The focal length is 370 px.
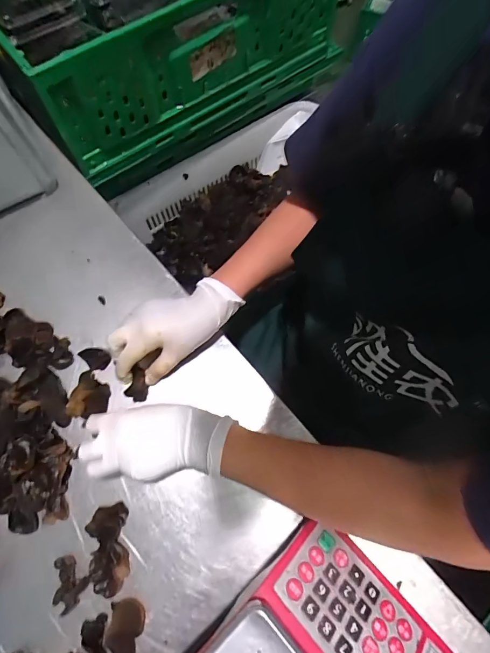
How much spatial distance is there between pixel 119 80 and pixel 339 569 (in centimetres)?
74.2

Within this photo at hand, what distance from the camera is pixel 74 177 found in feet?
1.837

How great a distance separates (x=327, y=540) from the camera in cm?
34.4

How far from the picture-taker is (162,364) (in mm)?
415

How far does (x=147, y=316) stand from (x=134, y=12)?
946 millimetres

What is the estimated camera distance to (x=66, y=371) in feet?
1.490

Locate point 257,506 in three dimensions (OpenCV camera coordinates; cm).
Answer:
(1.3, 18.9, 39.0)

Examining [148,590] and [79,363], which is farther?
[79,363]

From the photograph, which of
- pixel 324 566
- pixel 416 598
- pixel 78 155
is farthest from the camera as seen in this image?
pixel 78 155

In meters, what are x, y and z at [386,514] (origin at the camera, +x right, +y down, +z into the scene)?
(0.108, 0.144, 0.284)

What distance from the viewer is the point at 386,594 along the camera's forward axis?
13.14 inches

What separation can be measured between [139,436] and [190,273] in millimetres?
585

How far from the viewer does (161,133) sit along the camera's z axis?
739 mm

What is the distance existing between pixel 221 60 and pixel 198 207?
12.63 inches

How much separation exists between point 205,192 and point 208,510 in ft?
2.510

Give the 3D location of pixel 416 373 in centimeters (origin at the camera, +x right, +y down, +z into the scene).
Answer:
(12.7, 3.5, 27.6)

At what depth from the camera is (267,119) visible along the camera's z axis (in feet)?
3.004

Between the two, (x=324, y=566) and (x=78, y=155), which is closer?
(x=324, y=566)

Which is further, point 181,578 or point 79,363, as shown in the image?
point 79,363

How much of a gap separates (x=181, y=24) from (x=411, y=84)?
0.545m

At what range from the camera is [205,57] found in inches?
26.43

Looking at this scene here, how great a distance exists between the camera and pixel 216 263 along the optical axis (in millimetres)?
856

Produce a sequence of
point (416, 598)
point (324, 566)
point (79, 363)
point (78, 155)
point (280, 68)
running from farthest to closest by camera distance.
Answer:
point (280, 68) > point (78, 155) > point (79, 363) > point (416, 598) > point (324, 566)
